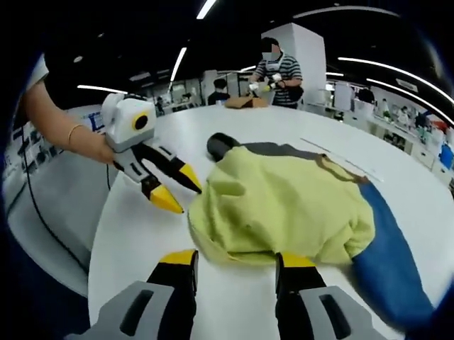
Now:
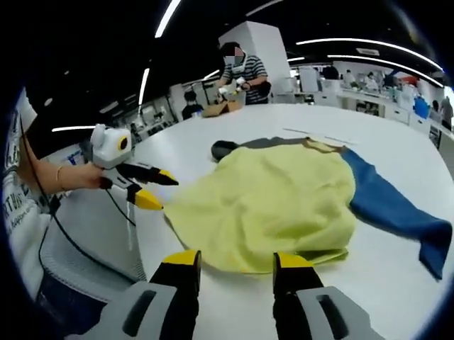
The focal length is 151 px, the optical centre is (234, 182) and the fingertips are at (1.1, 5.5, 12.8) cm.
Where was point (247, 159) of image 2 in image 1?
[246, 164]
